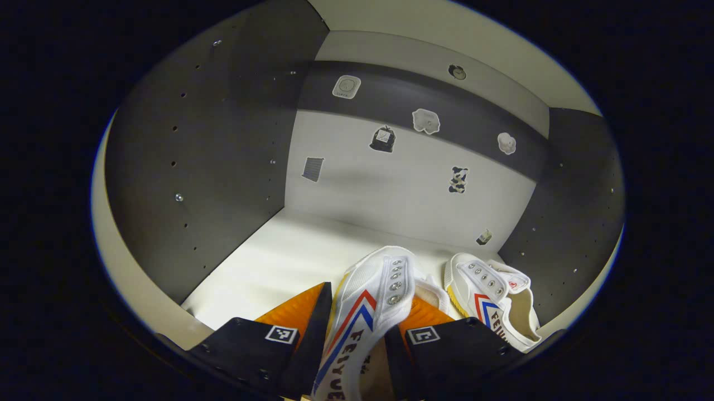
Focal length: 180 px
Please report the distance between the lens and the yellow sole near 454,298. Use m.
Answer: 0.183
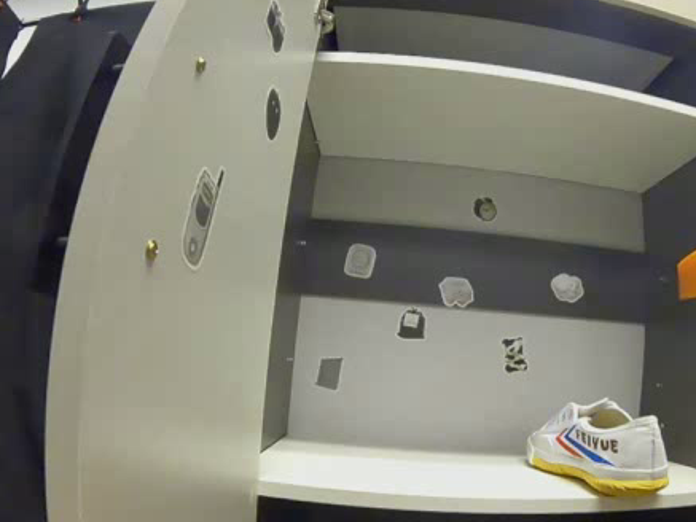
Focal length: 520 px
Please report the distance between the lens and the shoe cabinet near 465,118. Use m.
Answer: 0.602
